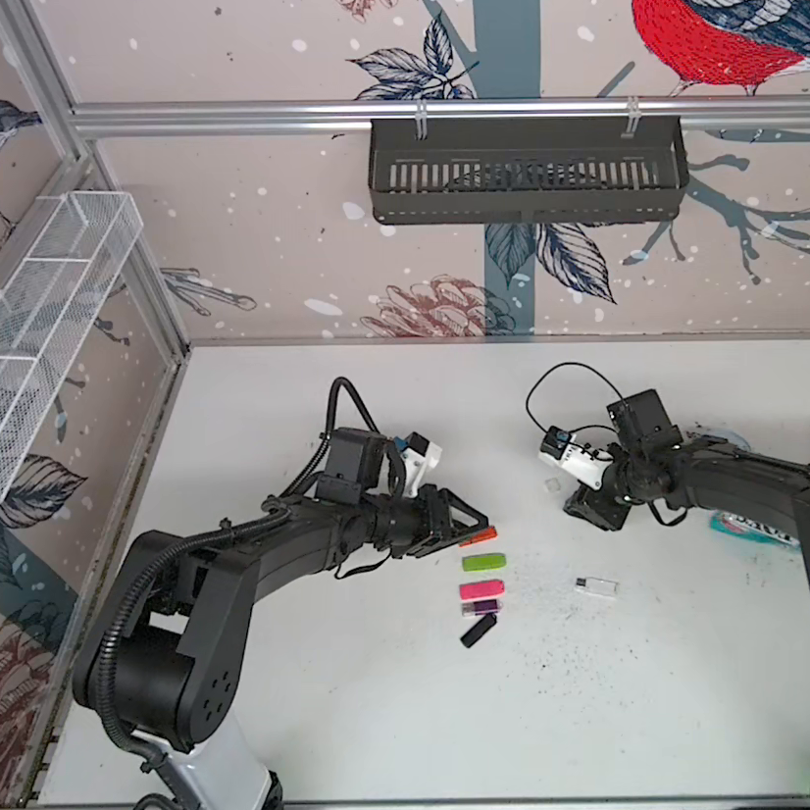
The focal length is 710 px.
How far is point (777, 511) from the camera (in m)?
0.612
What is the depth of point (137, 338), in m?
1.178
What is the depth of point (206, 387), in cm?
119.8
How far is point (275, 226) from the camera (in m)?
1.100
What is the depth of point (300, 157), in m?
1.023
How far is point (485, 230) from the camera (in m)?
1.123
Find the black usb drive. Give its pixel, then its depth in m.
(476, 632), 0.899 m
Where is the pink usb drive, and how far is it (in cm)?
(468, 590), 93.3 cm
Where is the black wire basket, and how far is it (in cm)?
(423, 170), 96.0 cm
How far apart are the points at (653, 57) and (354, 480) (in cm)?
66.1
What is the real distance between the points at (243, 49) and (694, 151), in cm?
62.5
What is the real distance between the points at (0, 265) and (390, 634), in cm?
63.5
